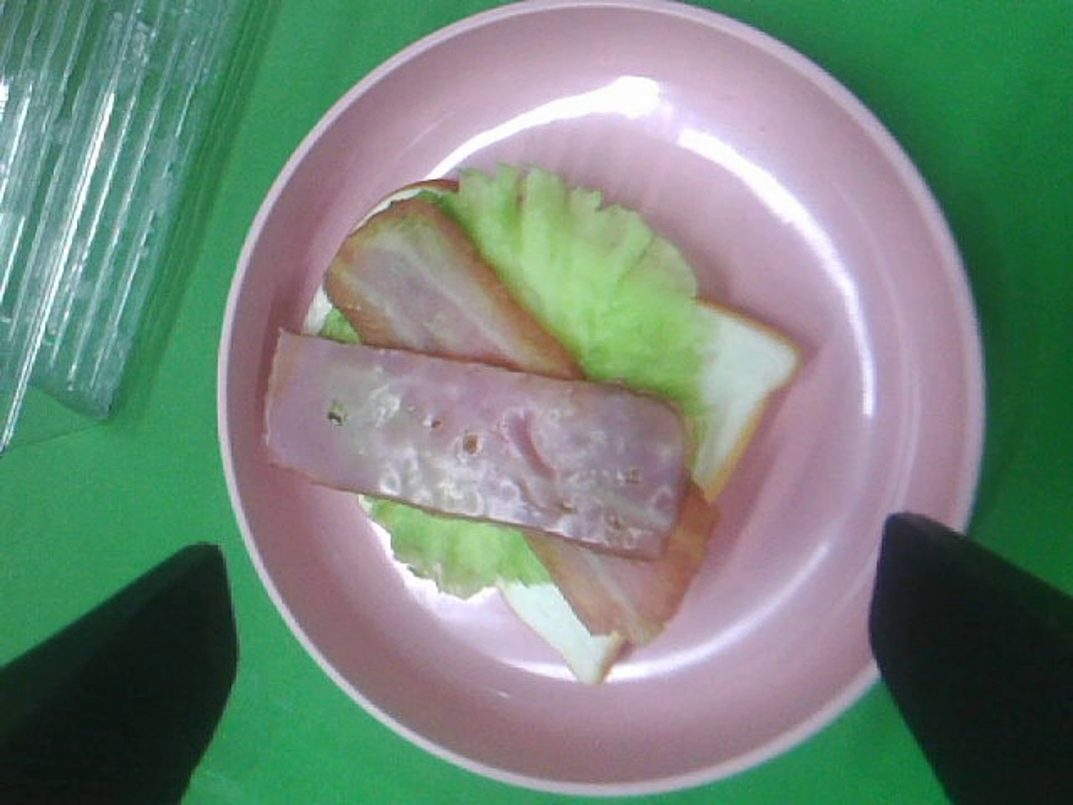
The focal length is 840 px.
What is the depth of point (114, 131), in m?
0.301
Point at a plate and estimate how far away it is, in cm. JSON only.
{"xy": [668, 108], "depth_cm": 23.1}
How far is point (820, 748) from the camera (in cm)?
23.8
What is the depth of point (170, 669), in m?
0.102
